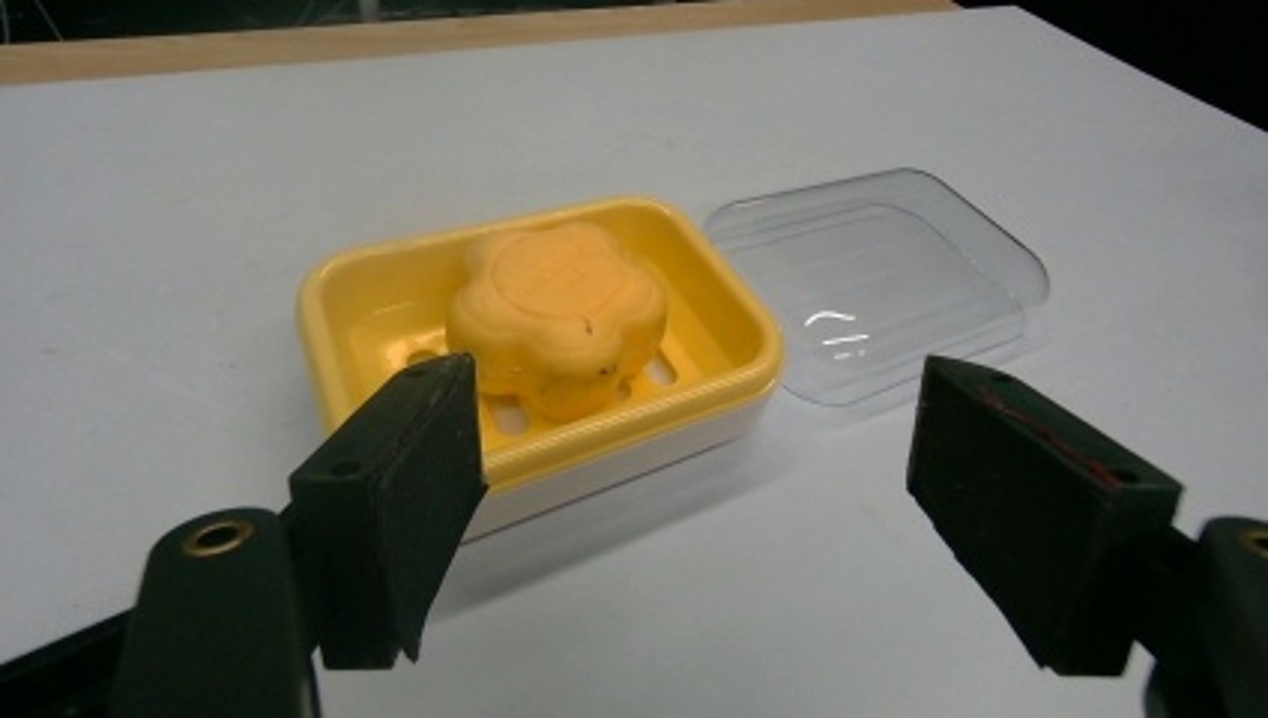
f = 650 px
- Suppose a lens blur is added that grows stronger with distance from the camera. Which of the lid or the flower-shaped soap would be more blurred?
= the lid
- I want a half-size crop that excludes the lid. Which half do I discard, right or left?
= right
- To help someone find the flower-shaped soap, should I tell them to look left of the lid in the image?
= yes
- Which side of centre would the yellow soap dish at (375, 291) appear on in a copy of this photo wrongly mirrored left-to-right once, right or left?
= right
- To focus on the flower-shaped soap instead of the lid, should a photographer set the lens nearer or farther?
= nearer
